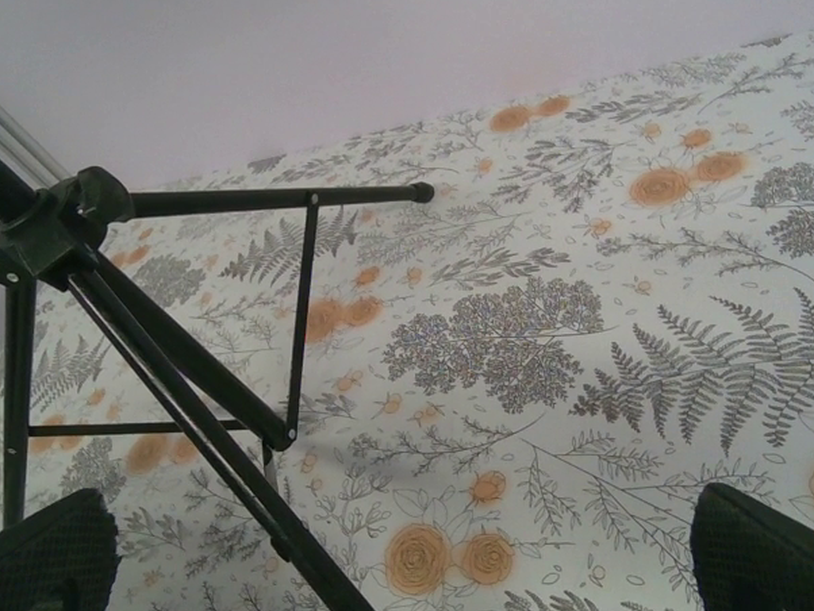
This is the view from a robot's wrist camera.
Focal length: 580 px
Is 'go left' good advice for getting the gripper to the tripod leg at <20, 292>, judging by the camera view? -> yes
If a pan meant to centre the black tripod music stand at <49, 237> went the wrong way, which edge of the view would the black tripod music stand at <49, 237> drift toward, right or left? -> left
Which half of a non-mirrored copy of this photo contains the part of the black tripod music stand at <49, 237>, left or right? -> left
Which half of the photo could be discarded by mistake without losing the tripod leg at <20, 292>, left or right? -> right
